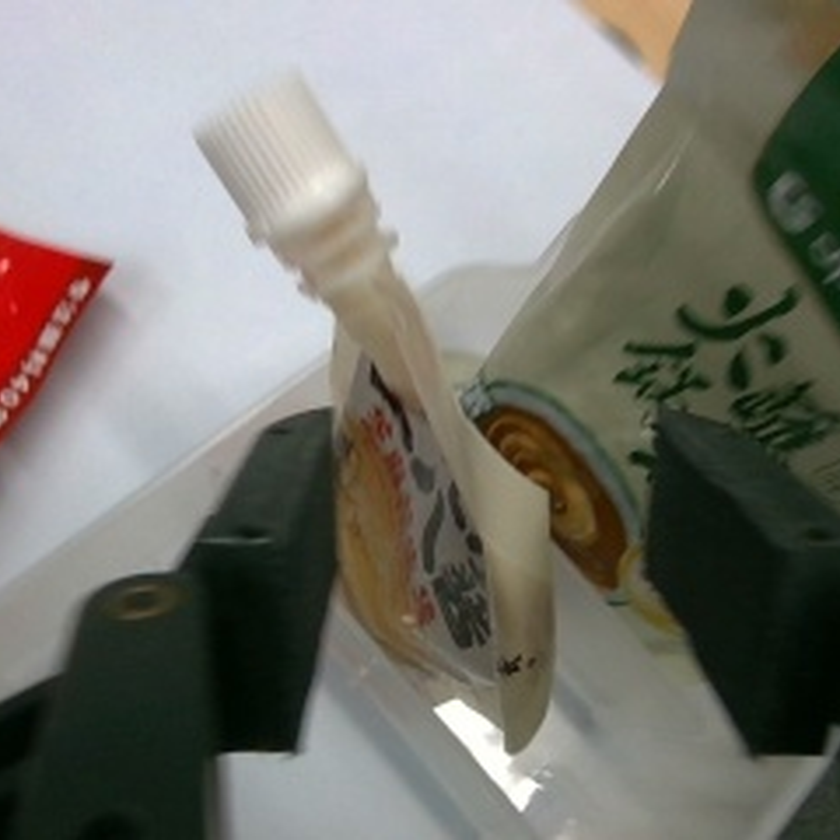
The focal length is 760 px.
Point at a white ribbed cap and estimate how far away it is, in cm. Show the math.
Location: (285, 166)
Edges: (245, 99), (314, 217)
Size in pixels = sqrt((314 - 245)^2 + (217 - 99)^2) = 137 px
Actual size: about 1.7 cm
Depth = focal length * actual size / size in pixels = 760 * 1.7 / 137 = 9.4 cm
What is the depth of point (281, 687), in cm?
7.5
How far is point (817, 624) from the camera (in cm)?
7.2
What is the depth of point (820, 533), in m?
0.073
